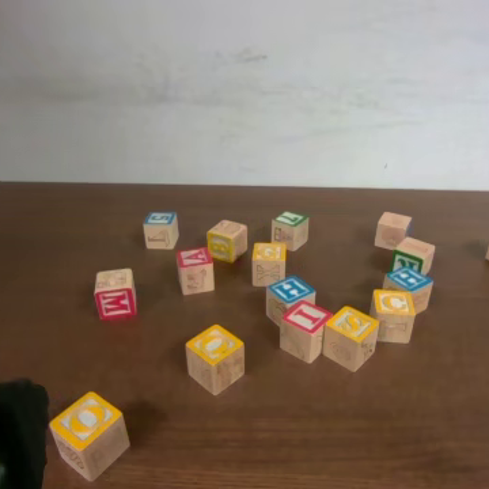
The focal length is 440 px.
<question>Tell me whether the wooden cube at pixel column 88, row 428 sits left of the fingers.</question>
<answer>Yep.</answer>
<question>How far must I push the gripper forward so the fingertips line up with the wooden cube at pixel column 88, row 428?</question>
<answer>0.108 metres.</answer>
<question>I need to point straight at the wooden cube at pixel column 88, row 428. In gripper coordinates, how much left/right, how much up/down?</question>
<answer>Left 0.098 metres / down 0.132 metres.</answer>
